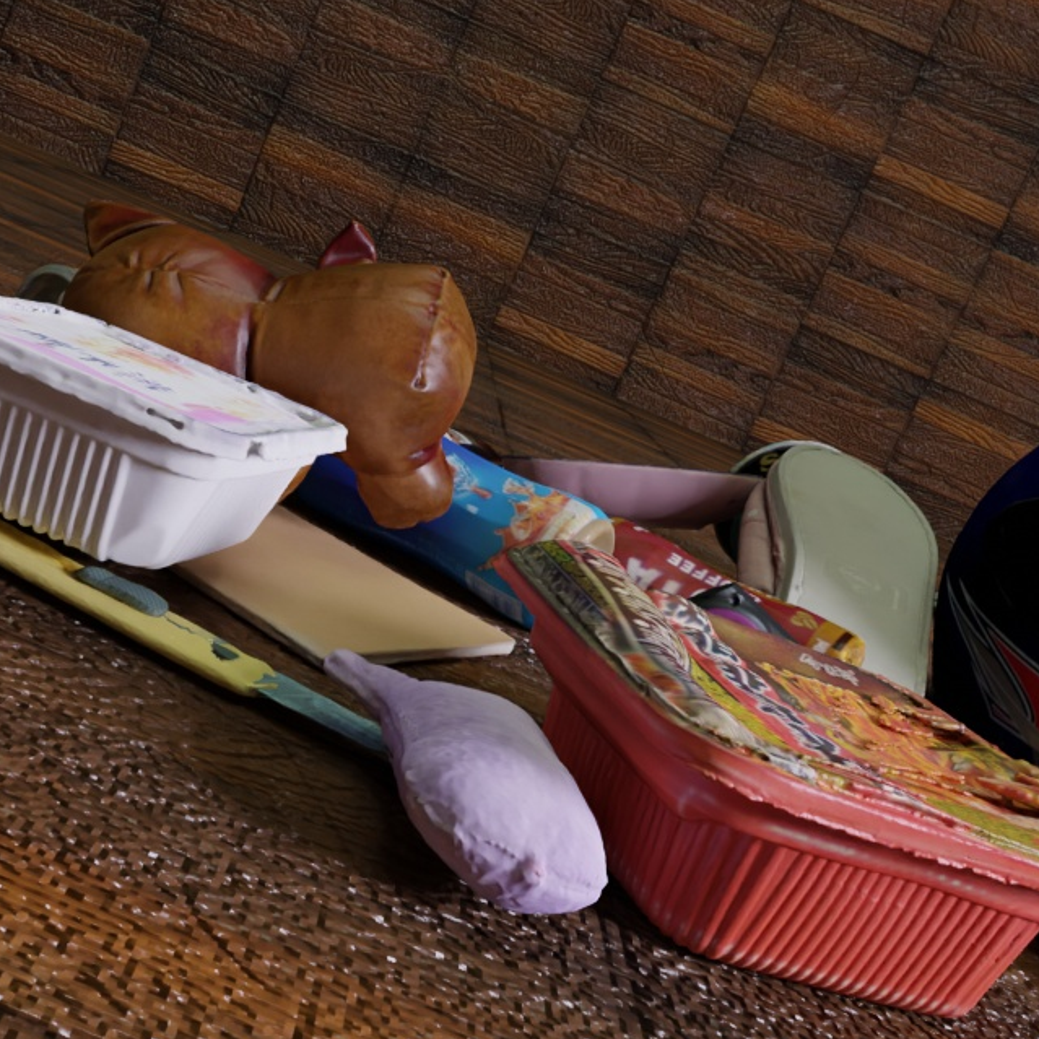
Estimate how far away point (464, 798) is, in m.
0.387
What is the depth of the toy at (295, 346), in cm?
67.3
